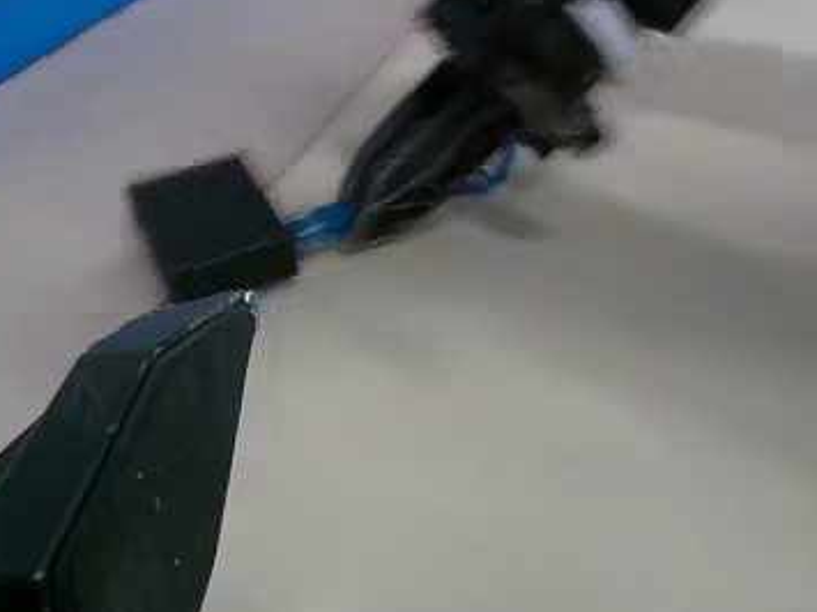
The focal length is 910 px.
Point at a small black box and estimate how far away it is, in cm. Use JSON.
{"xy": [215, 231], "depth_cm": 31.3}
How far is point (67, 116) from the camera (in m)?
0.413
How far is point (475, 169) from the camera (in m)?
0.319
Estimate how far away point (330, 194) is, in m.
0.355
